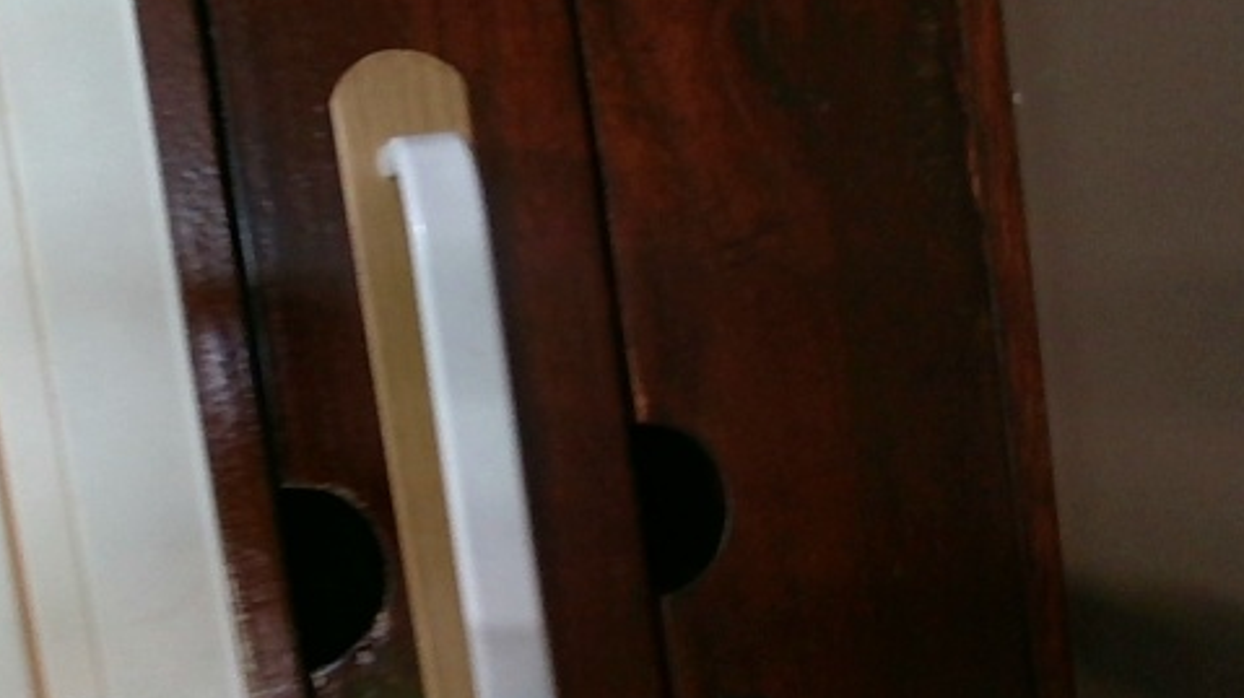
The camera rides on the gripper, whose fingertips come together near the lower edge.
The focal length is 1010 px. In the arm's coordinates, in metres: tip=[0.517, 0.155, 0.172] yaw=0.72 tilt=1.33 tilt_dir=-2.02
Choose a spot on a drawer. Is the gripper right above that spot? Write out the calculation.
Drawer: at (793, 229)
Going straight down, the gripper lands at: (1236, 480)
Error right in the image: about -0.076 m
Error up in the image: about 0.029 m
Image right, in the arm's axes = (cos(yaw), sin(yaw)) = (cos(0.72), sin(0.72)) = (0.752, 0.659)
Image up, in the arm's axes = (-sin(yaw), cos(yaw)) = (-0.659, 0.752)
Move = error right * image right + error up * image up = -0.076 * (0.752, 0.659) + 0.029 * (-0.659, 0.752) = (-0.076, -0.028) m
New position = tip + move = (0.517, 0.155) + (-0.076, -0.028) = (0.441, 0.127) m
Length of the move = sqrt((-0.076)^2 + (-0.028)^2) = 0.081 m
Lined up (within 0.02 m)? 0.081 >= 0.02, so no
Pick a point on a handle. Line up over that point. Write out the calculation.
Handle: at (481, 566)
Going straight down, the gripper lands at: (1236, 480)
Error right in the image: about -0.027 m
Error up in the image: about -0.008 m
Image right, in the arm's axes = (cos(yaw), sin(yaw)) = (cos(0.72), sin(0.72)) = (0.752, 0.659)
Image up, in the arm's axes = (-sin(yaw), cos(yaw)) = (-0.659, 0.752)
Move = error right * image right + error up * image up = -0.027 * (0.752, 0.659) + (-0.008) * (-0.659, 0.752) = (-0.015, -0.024) m
New position = tip + move = (0.517, 0.155) + (-0.015, -0.024) = (0.502, 0.131) m
Length of the move = sqrt((-0.015)^2 + (-0.024)^2) = 0.028 m
Already lined up (within 0.02 m)? 0.028 >= 0.02, so no
